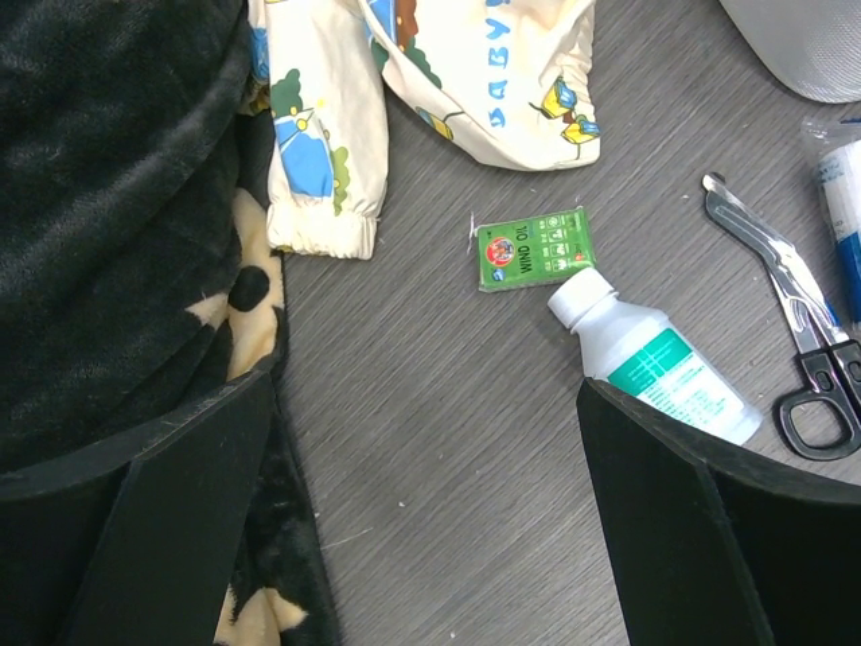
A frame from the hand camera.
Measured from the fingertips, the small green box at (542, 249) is 146mm away.
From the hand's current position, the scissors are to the right.
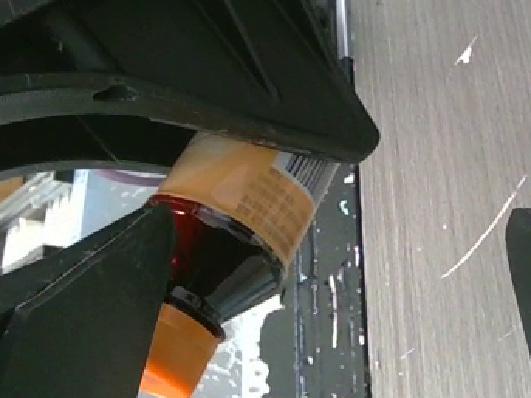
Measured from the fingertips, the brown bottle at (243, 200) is 26mm away.
